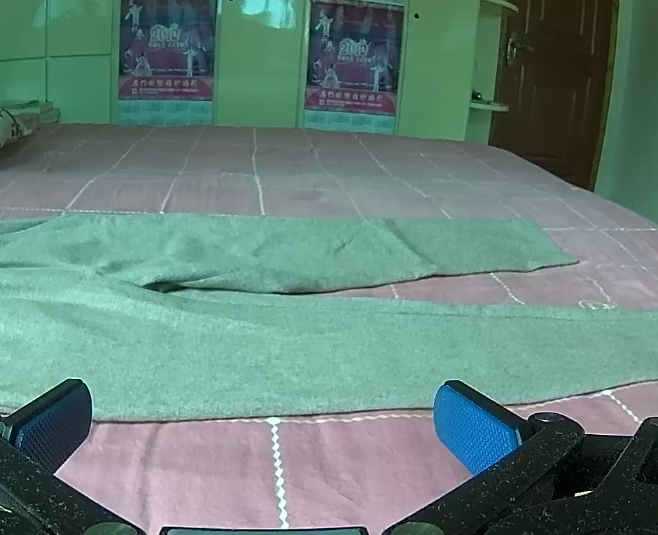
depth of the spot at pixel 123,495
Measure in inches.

Approx. 11.3 inches

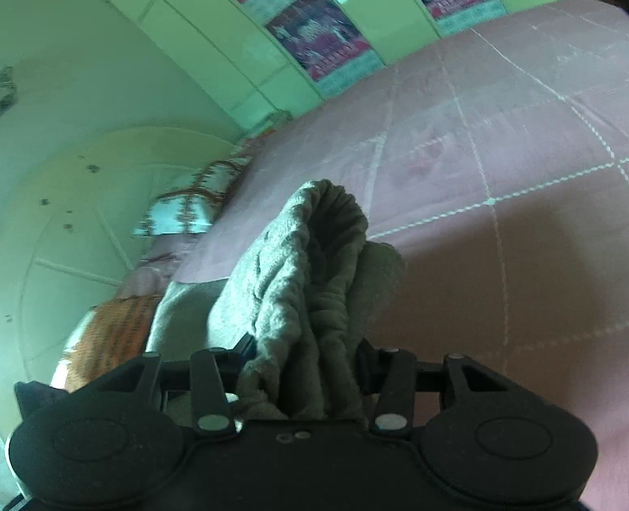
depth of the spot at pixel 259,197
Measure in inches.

Approx. 29.5 inches

